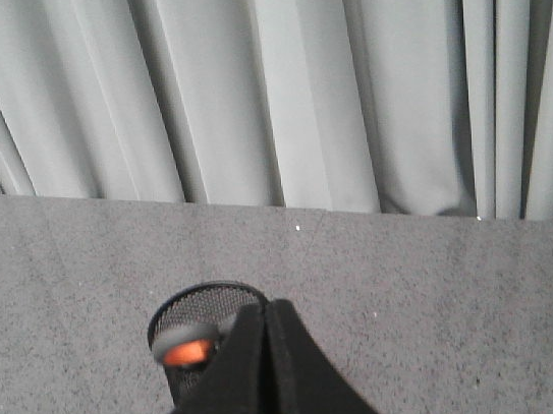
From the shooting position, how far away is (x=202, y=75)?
0.619 metres

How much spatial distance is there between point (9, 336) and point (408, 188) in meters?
0.504

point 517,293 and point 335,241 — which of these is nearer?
point 517,293

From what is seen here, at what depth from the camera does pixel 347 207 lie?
25.92 inches

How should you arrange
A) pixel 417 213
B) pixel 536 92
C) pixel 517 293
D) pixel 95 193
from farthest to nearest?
1. pixel 95 193
2. pixel 417 213
3. pixel 536 92
4. pixel 517 293

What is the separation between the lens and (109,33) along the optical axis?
62.0 centimetres

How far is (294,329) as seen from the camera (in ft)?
0.318

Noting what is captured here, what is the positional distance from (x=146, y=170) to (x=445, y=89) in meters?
0.415

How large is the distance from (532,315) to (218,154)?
0.414 m

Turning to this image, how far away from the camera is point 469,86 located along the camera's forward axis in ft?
1.826

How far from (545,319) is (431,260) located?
12.3 centimetres

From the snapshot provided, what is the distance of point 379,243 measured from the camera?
0.578 metres

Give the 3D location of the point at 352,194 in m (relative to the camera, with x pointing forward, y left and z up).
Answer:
(0.649, -0.099, 0.016)

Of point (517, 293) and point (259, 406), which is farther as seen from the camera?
point (517, 293)

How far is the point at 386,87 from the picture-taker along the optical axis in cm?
60.8

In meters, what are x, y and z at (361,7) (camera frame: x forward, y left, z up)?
(0.567, -0.095, 0.225)

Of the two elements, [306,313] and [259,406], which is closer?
[259,406]

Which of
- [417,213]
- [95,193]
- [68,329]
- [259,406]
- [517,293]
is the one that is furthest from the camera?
[95,193]

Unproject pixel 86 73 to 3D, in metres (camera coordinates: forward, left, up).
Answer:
(0.698, 0.267, 0.187)

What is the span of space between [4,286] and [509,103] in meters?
0.618

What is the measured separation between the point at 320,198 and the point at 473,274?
8.78 inches

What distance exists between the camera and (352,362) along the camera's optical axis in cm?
43.1

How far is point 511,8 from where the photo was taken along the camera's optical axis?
0.501 meters
